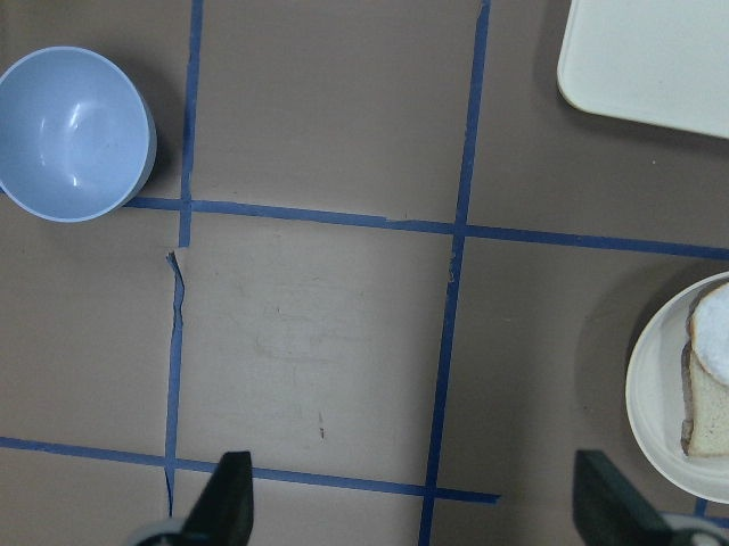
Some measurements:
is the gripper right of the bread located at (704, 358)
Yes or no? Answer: no
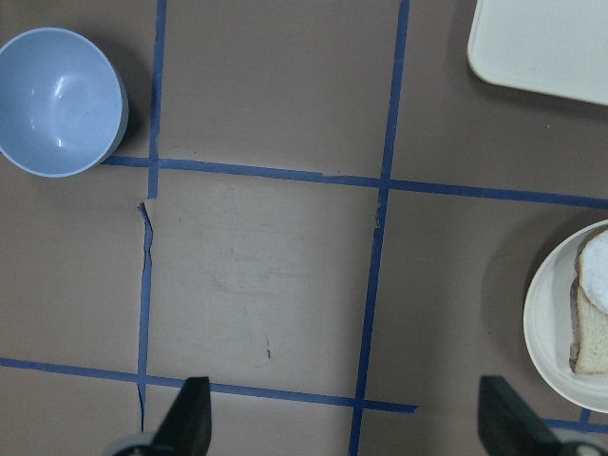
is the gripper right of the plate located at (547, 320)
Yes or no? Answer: no
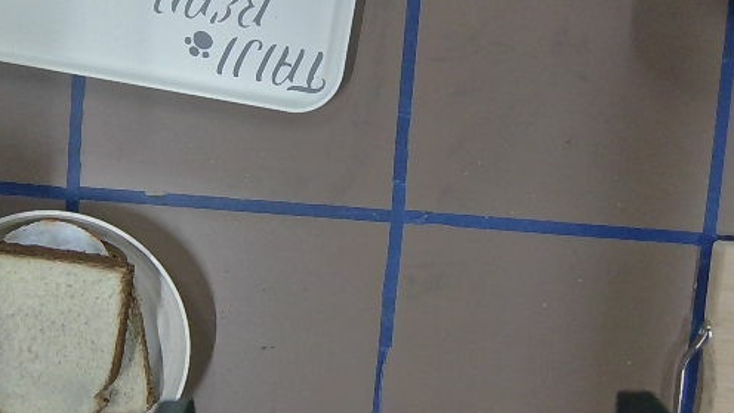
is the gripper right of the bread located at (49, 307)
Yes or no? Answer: yes
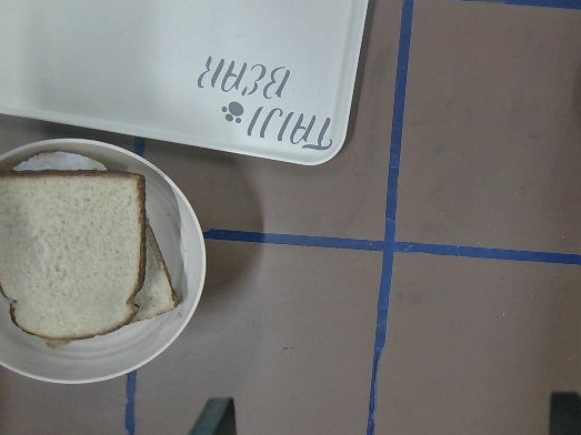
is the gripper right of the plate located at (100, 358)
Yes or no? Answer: yes
